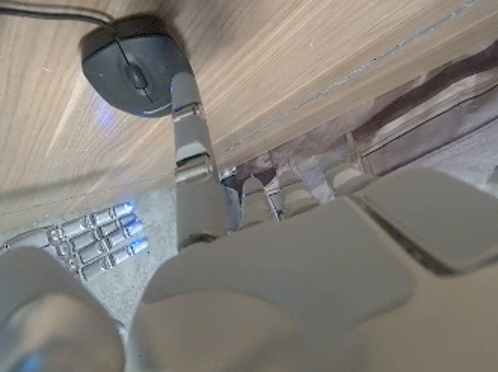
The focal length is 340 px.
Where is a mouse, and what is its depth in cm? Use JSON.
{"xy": [132, 50], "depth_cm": 18.3}
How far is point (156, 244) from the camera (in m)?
0.993
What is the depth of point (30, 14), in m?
0.153
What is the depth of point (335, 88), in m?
0.497
